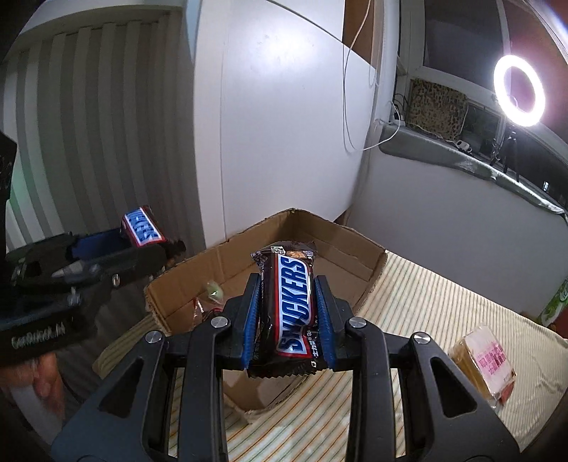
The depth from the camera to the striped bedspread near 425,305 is 25.8 centimetres.
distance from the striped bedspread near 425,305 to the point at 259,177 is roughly 31.5 centimetres
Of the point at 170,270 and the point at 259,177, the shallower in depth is the point at 170,270.
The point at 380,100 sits 64.2 centimetres from the camera.
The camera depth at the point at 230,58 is 18.4 centimetres.
